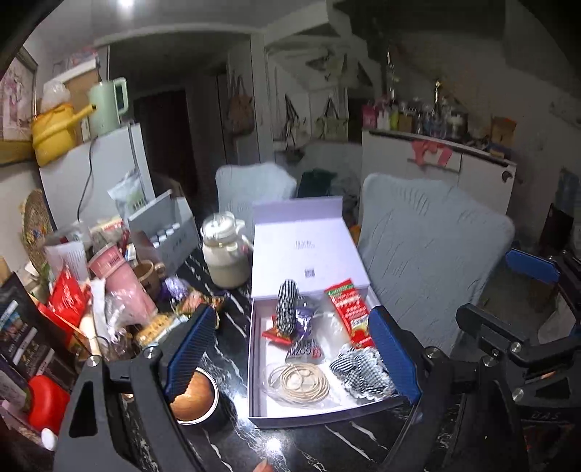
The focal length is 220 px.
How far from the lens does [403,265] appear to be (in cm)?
54.8

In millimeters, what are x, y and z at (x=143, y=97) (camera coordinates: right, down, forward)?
(-2272, -2299, 2318)

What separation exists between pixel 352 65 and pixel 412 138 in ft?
5.158

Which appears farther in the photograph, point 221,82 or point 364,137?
point 221,82

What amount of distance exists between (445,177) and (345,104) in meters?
1.646

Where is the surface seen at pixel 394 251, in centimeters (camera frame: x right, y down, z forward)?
(28.8, 1.7, 56.3)

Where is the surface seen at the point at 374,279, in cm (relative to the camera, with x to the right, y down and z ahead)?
(24.5, 9.7, 60.3)

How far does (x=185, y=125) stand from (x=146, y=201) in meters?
3.267

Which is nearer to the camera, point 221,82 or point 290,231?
point 290,231

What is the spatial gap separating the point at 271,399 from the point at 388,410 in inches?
7.02

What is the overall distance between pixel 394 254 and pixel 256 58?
1.920m

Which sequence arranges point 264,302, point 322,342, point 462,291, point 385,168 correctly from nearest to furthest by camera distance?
point 322,342 → point 264,302 → point 462,291 → point 385,168

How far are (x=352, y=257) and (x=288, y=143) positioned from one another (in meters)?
1.743

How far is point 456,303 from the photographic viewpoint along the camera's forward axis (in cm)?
44.1

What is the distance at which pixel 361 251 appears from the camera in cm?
63.4

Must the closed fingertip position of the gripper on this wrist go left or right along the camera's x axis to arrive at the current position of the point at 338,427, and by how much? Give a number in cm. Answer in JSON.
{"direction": "right", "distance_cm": 6.9}

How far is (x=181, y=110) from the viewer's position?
284.2 centimetres

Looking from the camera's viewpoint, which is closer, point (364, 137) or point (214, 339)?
point (214, 339)

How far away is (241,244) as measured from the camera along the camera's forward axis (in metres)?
0.471

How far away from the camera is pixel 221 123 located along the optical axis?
2608 millimetres

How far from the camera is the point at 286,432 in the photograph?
232 millimetres

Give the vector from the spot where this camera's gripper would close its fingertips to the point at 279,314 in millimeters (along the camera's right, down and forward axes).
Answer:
(-17, 78, 221)

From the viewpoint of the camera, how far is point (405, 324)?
1.743ft

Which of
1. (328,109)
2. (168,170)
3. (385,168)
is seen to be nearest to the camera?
(385,168)

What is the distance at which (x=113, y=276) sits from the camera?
333 mm

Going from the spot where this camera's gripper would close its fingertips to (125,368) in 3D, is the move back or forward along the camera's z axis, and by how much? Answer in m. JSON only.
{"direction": "back", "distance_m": 0.071}

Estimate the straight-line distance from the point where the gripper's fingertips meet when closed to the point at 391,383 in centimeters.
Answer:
19.9
